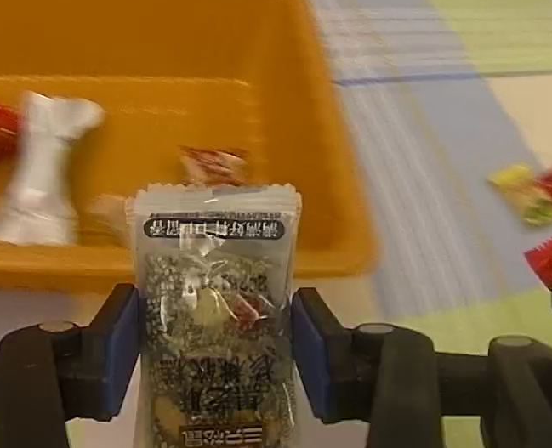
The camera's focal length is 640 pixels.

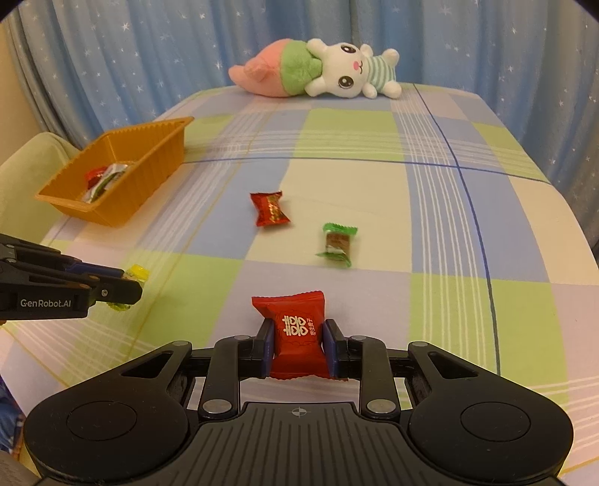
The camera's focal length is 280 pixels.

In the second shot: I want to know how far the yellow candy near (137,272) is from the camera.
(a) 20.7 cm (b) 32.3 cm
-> (a)
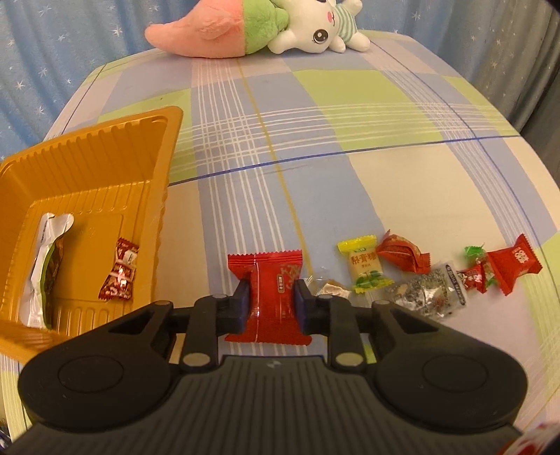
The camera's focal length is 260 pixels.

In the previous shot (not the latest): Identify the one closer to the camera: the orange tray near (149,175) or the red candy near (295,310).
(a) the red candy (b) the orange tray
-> (a)
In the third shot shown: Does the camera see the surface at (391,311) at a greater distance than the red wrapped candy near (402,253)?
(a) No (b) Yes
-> (a)
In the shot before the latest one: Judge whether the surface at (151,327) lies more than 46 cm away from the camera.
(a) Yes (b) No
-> (b)
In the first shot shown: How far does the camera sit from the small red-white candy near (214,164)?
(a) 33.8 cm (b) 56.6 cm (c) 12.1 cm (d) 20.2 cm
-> (a)
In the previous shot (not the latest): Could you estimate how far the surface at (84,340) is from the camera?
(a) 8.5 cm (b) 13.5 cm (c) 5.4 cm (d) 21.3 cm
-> (d)
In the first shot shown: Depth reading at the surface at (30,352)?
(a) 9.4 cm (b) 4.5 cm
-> (a)
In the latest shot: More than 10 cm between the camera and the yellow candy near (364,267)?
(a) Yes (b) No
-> (a)
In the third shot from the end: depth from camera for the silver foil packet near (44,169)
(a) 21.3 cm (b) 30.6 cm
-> (b)
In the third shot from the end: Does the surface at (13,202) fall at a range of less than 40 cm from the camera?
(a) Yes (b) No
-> (a)
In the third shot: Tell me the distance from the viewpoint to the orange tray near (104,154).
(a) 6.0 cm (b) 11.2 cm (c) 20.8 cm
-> (c)
